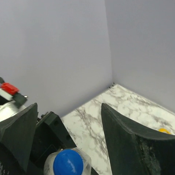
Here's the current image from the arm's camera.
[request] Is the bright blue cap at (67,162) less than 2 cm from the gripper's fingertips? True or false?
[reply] False
